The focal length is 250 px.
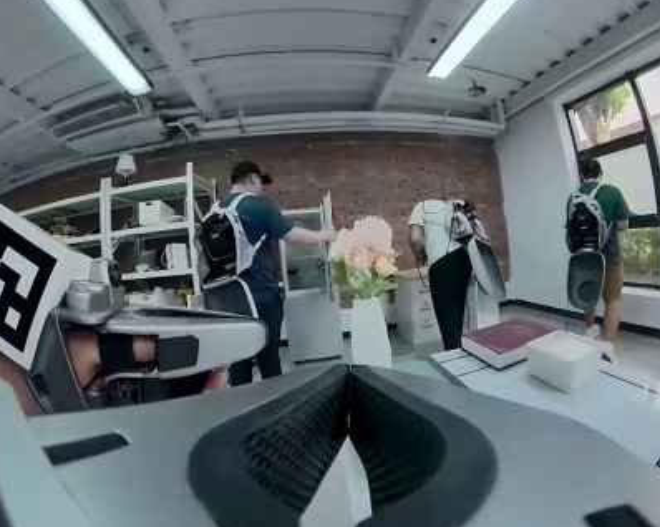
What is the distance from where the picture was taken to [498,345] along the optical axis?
0.51 meters

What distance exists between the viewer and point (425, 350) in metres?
2.32

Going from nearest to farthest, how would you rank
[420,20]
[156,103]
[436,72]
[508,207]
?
[420,20] → [436,72] → [156,103] → [508,207]

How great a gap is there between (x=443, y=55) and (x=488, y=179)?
7.136 feet

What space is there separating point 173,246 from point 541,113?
14.708ft

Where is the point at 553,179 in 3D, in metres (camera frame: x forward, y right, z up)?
(2.236, 2.668, 0.993)

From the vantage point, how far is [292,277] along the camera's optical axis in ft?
8.69

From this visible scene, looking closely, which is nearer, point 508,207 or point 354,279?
point 354,279

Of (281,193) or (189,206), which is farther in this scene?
(281,193)

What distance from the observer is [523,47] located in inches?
60.66

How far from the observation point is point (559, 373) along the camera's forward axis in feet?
1.14

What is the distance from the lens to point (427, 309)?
2480mm

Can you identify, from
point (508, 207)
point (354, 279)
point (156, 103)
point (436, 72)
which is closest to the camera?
point (354, 279)

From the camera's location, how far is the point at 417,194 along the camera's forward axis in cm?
300.5

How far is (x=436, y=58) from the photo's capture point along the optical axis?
1.56 meters

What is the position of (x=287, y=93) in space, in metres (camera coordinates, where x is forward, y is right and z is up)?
(2.549, -0.529, 1.957)

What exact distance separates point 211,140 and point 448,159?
3107mm

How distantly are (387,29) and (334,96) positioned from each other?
45.58 inches

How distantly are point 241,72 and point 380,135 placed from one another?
70.84 inches

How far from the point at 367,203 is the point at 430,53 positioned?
179.0cm

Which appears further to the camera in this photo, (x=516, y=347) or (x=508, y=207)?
(x=508, y=207)

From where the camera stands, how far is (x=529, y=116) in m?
2.34

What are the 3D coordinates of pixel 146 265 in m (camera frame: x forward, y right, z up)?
(2.418, -1.967, -0.046)
